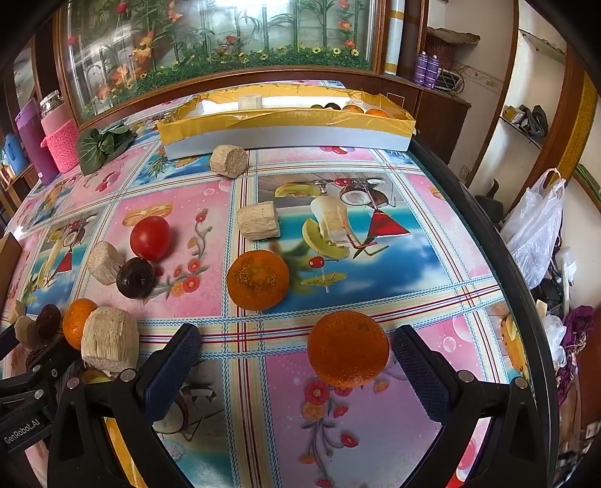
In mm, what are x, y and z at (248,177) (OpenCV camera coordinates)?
(-43, -73, 193)

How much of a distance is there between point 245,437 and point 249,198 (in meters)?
0.162

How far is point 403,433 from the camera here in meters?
0.079

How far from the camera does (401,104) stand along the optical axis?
95.8cm

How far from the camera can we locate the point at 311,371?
0.335ft

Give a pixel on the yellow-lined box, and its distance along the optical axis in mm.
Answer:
[285,130], 208 mm

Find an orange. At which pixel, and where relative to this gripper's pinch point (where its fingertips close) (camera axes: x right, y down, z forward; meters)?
(348, 348), offset (0.019, -0.002, -0.046)

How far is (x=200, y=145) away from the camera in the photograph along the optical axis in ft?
0.686

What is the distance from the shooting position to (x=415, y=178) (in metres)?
0.202

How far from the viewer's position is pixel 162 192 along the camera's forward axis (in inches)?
7.30

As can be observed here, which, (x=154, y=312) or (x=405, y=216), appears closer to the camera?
(x=154, y=312)

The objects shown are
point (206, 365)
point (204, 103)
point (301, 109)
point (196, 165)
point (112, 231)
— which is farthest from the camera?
point (204, 103)

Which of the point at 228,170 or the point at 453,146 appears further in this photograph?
the point at 453,146

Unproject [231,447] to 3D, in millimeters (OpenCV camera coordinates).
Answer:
(-31, 88, 77)

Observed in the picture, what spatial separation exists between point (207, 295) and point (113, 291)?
7.8 cm

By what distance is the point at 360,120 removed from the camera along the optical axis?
0.202 metres

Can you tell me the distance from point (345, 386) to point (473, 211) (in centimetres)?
19.5

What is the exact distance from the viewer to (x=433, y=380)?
6.6 cm

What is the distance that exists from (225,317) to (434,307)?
12.3 cm
